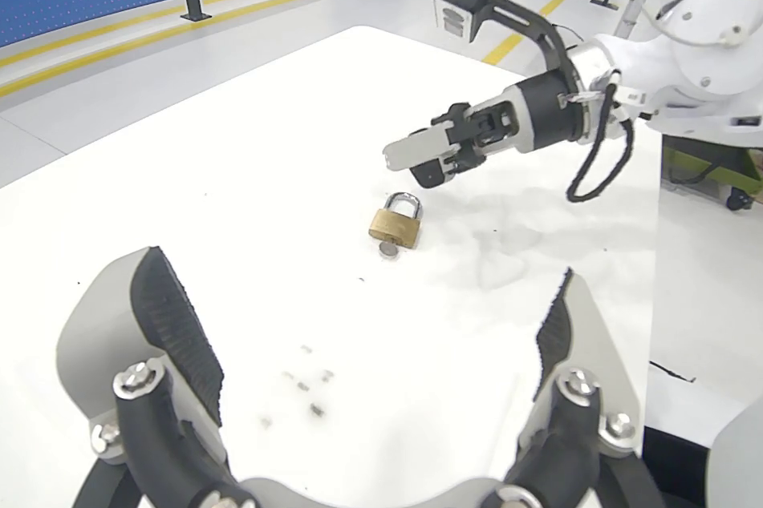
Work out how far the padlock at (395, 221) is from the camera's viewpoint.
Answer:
~35.3 cm.
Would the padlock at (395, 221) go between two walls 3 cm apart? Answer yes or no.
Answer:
No.
